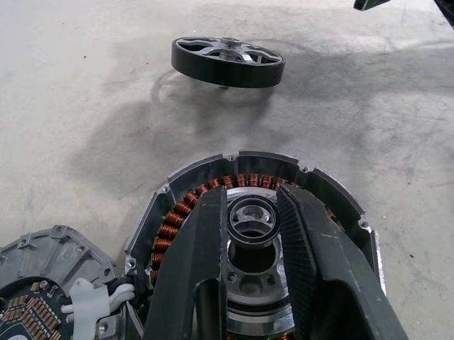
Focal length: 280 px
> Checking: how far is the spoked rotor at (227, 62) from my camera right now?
Looks like 173 millimetres.
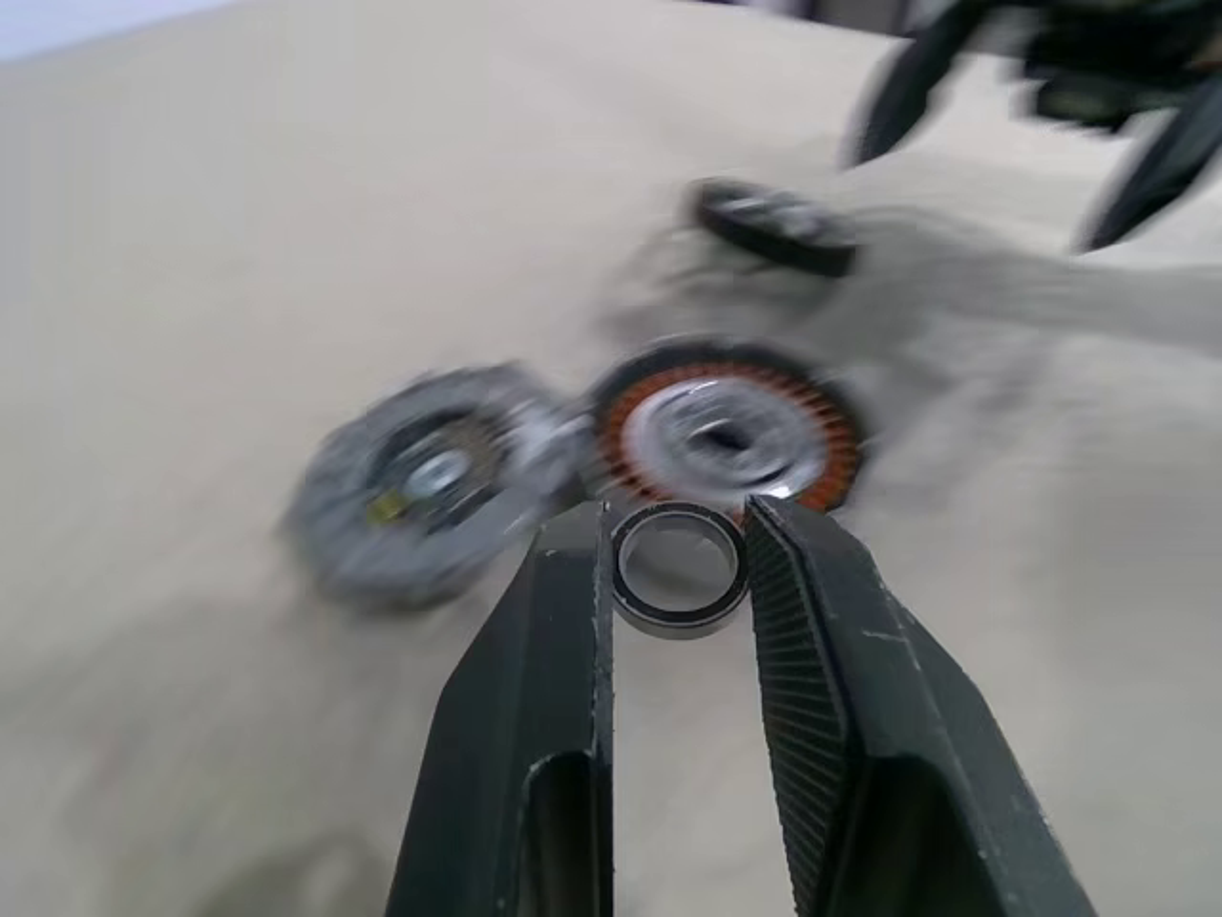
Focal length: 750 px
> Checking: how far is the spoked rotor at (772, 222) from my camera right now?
Looks like 320 millimetres.
